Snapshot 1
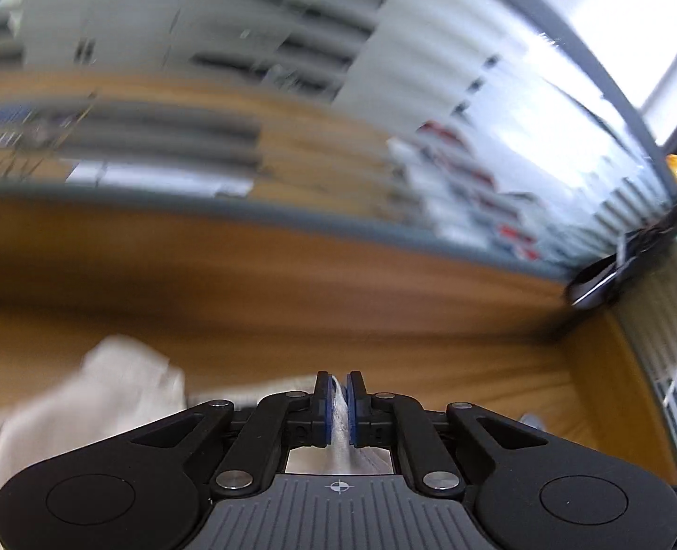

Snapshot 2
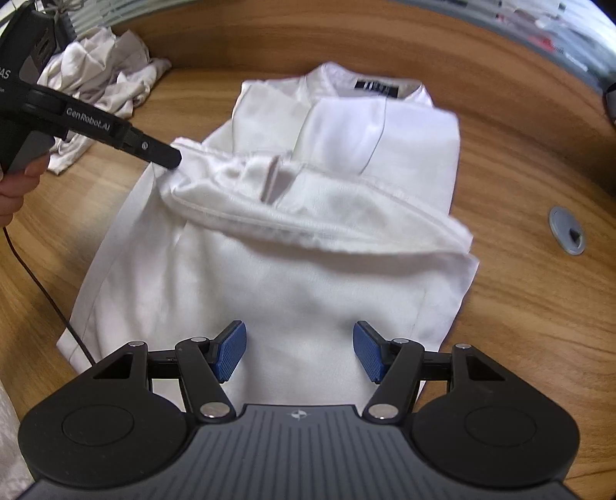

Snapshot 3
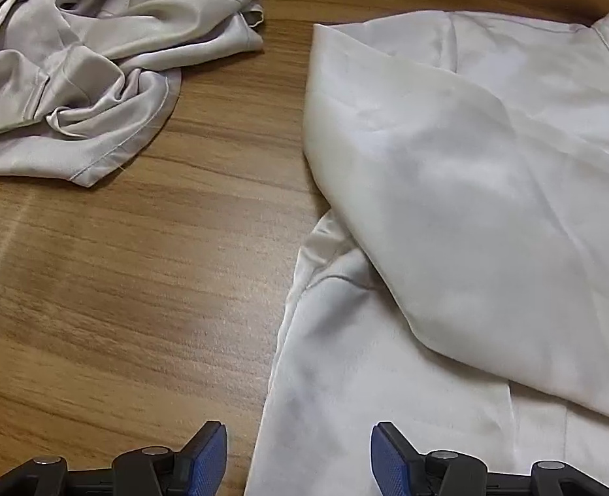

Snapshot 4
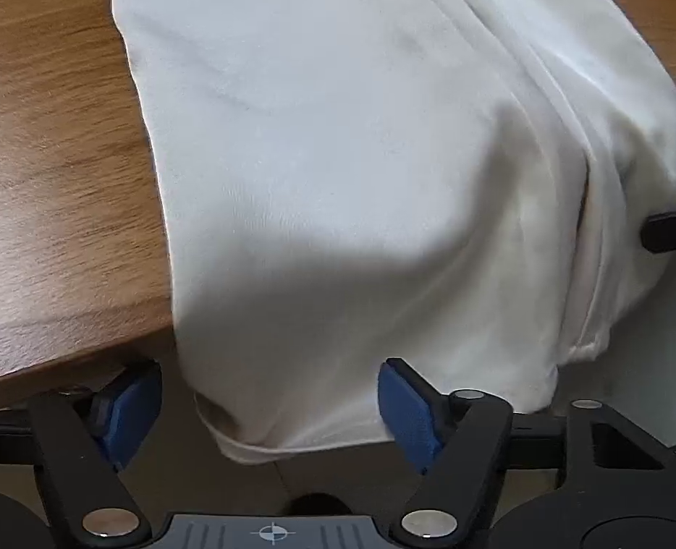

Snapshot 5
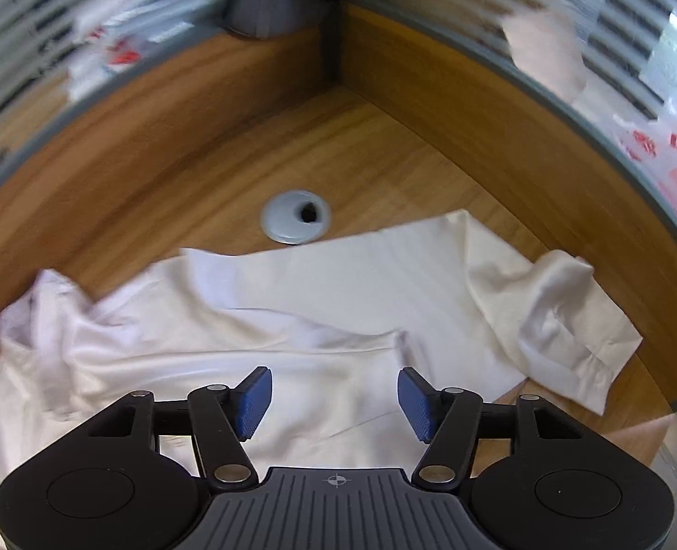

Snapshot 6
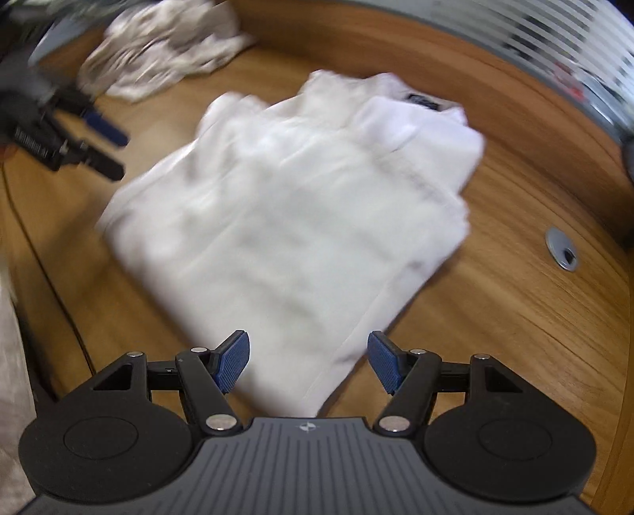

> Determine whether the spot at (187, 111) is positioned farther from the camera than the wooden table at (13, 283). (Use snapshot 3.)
yes
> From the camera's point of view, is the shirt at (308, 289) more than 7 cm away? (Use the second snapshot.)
yes
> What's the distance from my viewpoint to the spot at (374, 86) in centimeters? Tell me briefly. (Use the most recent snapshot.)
Around 35.5 cm.
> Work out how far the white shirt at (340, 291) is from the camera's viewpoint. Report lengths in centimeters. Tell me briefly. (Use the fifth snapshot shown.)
Maybe 25.7 cm.
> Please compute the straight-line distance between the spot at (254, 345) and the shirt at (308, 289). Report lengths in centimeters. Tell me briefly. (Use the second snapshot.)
Just about 4.9 cm.
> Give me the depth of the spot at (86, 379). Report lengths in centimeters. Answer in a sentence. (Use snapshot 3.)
It's about 18.7 cm away.
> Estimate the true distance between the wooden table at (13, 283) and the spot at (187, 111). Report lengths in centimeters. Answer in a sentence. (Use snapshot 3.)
That's roughly 13.4 cm.
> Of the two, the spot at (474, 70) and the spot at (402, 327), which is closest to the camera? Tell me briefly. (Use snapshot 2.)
Should be the spot at (402, 327).
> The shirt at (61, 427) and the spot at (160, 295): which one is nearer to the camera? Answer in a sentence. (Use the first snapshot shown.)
The shirt at (61, 427) is in front.
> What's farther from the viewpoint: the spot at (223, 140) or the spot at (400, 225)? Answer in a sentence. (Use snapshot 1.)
It's the spot at (400, 225).
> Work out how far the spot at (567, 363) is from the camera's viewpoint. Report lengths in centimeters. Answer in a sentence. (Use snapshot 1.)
It's 45.0 cm away.
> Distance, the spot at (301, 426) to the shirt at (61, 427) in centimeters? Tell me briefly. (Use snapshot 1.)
Close to 20.3 cm.
